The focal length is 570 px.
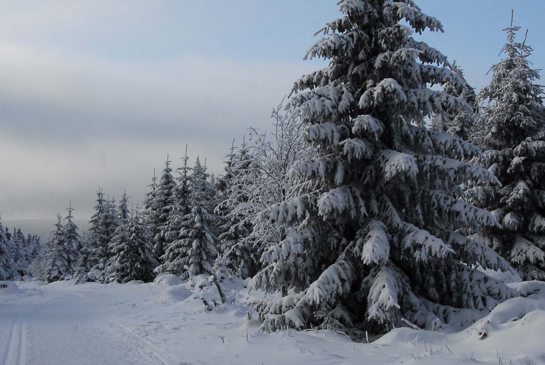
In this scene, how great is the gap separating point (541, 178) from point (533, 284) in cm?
1285

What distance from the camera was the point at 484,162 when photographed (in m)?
25.7

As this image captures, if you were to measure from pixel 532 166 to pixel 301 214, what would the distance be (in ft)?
55.9

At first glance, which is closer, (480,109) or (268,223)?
(268,223)

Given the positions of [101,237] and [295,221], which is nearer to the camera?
[295,221]

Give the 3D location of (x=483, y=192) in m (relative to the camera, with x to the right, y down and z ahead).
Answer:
(8.89, 0.44, 25.08)

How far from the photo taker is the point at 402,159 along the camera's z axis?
11210mm

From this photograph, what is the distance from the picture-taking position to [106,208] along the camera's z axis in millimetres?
54119

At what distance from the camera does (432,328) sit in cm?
1158

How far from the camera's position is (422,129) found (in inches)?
494

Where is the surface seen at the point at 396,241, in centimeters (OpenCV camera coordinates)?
(252, 121, 1195)

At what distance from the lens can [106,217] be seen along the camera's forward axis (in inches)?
2101

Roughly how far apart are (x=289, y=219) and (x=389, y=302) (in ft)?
8.52

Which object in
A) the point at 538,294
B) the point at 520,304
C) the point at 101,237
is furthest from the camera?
the point at 101,237

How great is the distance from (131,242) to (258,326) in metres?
32.3

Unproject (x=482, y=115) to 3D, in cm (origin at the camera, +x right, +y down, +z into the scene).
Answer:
(943, -302, 2669)

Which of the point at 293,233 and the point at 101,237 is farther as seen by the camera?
the point at 101,237

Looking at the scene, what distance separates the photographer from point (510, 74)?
2579 centimetres

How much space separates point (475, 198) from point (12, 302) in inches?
942

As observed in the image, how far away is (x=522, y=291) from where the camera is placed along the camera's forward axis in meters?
13.9

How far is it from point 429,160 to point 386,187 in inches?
41.0

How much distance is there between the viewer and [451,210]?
40.4ft

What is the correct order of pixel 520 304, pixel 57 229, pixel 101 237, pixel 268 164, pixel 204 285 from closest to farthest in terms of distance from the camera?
pixel 520 304, pixel 268 164, pixel 204 285, pixel 101 237, pixel 57 229
